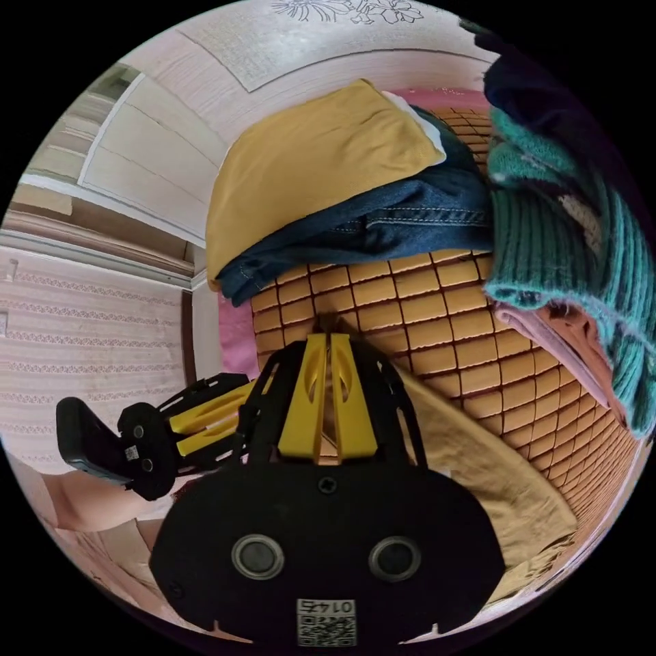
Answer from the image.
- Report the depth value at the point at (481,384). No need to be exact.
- 13 centimeters
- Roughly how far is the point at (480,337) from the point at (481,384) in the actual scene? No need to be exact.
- 4 centimeters
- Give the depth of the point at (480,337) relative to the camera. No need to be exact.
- 13 centimeters
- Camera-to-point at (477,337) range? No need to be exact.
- 13 centimeters
